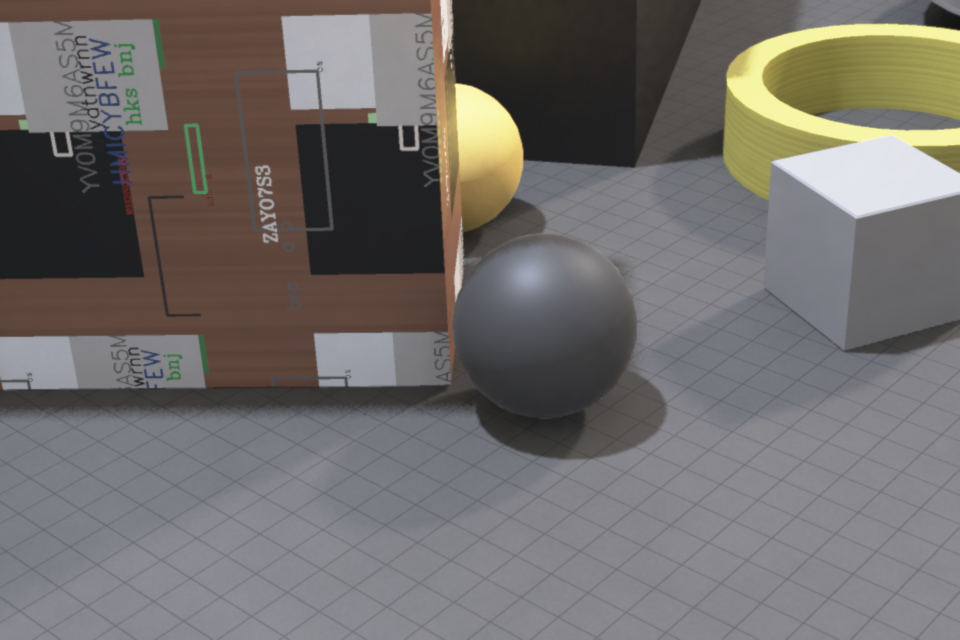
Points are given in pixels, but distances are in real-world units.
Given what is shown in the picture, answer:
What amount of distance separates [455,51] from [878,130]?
12.3 cm

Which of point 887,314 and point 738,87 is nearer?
point 887,314

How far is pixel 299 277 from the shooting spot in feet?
1.11

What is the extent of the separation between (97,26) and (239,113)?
1.30 inches

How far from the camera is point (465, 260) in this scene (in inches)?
16.01

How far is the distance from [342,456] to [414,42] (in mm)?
88

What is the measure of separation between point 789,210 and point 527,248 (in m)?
0.08

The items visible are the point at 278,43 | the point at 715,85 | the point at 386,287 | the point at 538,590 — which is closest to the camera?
the point at 538,590

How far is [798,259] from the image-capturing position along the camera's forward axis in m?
0.37

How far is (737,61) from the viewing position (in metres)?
0.46

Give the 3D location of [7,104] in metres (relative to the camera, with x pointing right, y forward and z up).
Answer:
(-0.098, 0.322, 0.045)

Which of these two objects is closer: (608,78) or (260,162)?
(260,162)

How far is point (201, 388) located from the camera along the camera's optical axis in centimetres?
35.6

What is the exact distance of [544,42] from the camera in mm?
442

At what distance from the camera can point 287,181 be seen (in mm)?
328

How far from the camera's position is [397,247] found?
33.5cm

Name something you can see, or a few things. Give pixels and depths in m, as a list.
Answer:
- ball [544,325]: 0.315 m

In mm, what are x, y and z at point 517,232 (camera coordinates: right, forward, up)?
(10, 420, 24)
